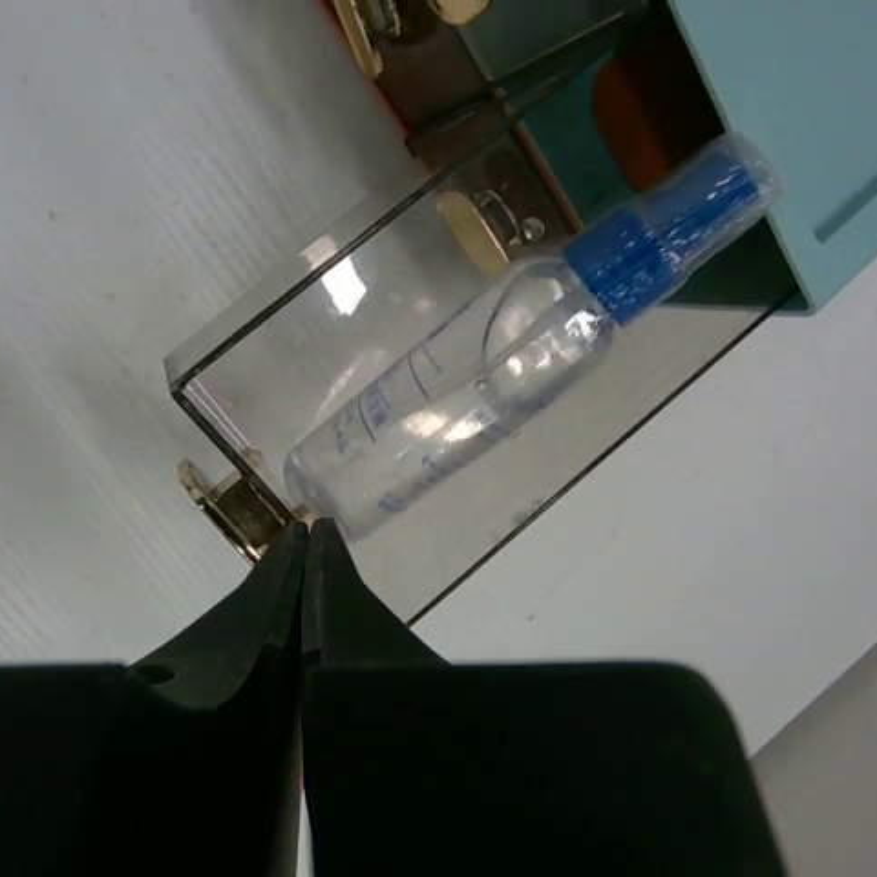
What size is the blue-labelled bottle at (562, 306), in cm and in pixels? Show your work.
Physical size ≈ 12.8 cm
Edges: (317, 512), (753, 147)
Size in the image = √((753 - 317)² + (512 - 147)²) = 569 px
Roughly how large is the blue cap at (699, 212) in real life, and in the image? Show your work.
Physical size ≈ 4.9 cm
Edges: (589, 289), (765, 166)
Size in the image = √((765 - 589)² + (289 - 166)²) = 215 px
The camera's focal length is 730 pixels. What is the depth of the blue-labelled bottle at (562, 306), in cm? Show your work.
Distance from the camera = focal length · physical size / size in the image = 730 · 12.8 / 569 = 16.4 cm
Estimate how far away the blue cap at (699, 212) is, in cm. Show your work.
Distance from the camera = focal length · physical size / size in the image = 730 · 4.9 / 215 = 16.6 cm
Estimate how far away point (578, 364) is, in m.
0.164
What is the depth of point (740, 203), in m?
0.158
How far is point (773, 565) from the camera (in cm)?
39.4
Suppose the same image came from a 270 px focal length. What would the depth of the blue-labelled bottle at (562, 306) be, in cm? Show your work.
Distance from the camera = focal length · physical size / size in the image = 270 · 12.8 / 569 = 6.1 cm
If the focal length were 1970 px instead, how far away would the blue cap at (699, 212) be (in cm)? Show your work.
Distance from the camera = focal length · physical size / size in the image = 1970 · 4.9 / 215 = 44.9 cm
